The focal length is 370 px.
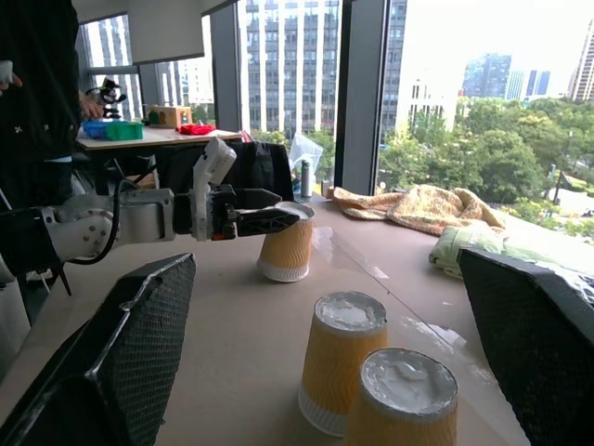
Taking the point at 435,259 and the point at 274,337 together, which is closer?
the point at 274,337

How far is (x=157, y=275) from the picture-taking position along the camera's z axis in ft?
0.257

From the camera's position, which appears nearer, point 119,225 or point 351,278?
point 119,225

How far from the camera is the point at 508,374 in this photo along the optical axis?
7.8 centimetres

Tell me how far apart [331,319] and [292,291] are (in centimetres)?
19.5

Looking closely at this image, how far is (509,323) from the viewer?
77 millimetres

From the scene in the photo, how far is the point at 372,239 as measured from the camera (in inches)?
24.05

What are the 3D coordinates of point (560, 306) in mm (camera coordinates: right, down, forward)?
(47, 14, 64)

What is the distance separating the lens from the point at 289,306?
420 mm

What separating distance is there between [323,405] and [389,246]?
1.168 ft

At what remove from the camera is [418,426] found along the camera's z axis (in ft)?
0.599

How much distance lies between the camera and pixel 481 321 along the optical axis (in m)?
0.089

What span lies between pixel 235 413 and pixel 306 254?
22.9 cm

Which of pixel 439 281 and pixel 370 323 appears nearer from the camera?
pixel 370 323

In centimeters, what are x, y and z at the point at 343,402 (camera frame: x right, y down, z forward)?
(3.5, 12.3, 25.4)

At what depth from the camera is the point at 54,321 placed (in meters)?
0.393

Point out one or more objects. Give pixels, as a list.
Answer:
- person (36, 103)

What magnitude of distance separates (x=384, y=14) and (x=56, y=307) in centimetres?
126.1
